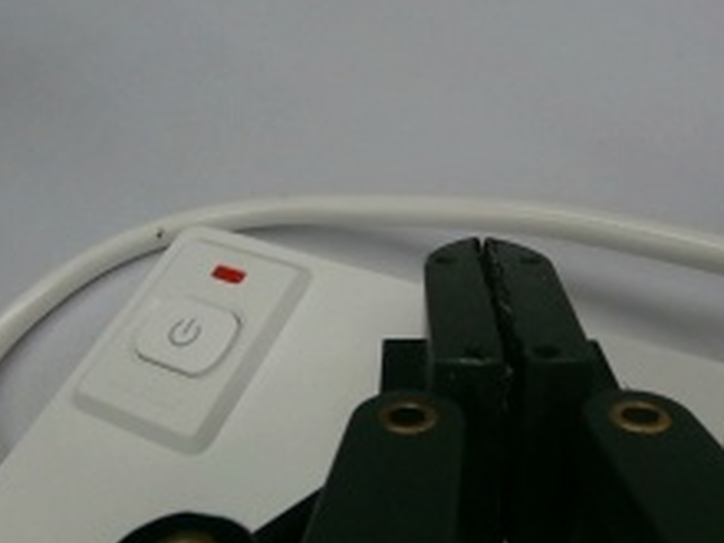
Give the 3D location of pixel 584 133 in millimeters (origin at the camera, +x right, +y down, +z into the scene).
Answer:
(55, -34, 173)

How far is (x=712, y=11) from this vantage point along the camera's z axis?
19.3cm

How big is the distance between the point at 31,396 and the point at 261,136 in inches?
3.39

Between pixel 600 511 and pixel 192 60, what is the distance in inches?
7.92

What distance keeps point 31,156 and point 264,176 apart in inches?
2.99

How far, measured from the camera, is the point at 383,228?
0.166m

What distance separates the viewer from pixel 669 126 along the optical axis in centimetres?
16.8

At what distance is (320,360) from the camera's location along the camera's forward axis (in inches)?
4.67

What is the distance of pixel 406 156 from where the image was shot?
7.13 inches

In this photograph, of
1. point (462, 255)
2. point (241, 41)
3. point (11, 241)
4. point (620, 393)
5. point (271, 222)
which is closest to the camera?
point (620, 393)

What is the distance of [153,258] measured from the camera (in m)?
0.177

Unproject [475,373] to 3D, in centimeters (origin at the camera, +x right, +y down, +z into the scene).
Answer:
(1.2, 1.1, 7.5)

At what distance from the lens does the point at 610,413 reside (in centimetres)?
6.8

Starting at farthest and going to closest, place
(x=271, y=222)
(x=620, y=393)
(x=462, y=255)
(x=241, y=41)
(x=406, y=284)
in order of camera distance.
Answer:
(x=241, y=41), (x=271, y=222), (x=406, y=284), (x=462, y=255), (x=620, y=393)

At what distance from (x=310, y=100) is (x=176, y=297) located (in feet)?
0.299

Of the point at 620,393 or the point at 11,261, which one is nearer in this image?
the point at 620,393

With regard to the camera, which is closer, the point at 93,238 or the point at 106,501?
the point at 106,501

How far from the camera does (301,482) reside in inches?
4.19

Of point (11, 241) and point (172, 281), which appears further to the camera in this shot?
point (11, 241)

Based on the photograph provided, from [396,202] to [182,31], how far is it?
0.422ft

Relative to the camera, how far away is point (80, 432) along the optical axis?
121mm

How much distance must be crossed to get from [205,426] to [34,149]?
0.137 m

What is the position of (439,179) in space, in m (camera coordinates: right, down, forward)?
(0.019, -0.023, 0.174)
